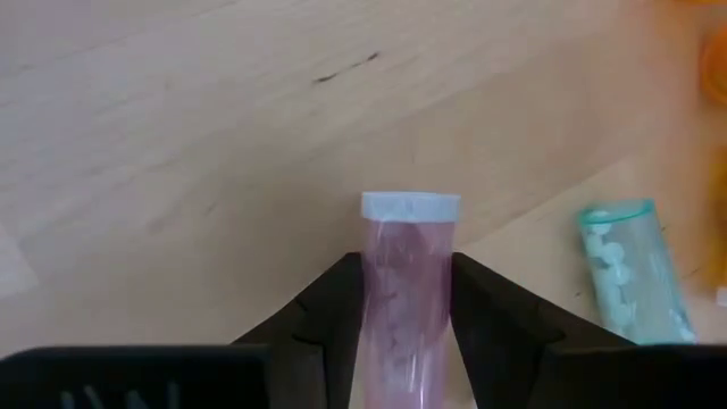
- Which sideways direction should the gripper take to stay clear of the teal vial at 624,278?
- left
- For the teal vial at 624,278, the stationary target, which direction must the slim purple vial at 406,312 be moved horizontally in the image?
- right
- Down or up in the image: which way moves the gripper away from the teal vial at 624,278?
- up
